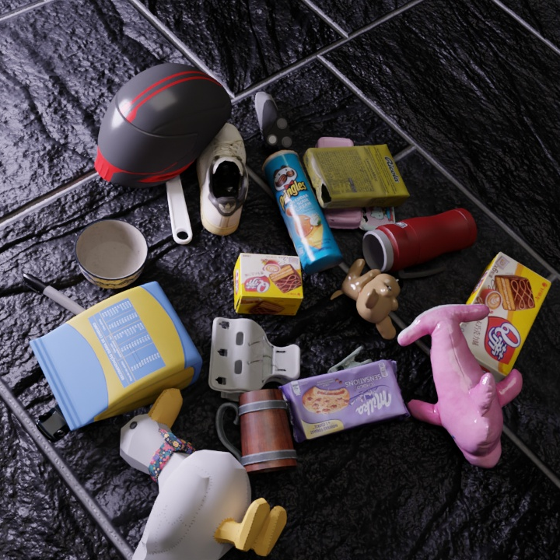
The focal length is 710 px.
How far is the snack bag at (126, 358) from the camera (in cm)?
105.4
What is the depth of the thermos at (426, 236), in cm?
128.3
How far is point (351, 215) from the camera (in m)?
1.32
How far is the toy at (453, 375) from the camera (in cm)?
110.3
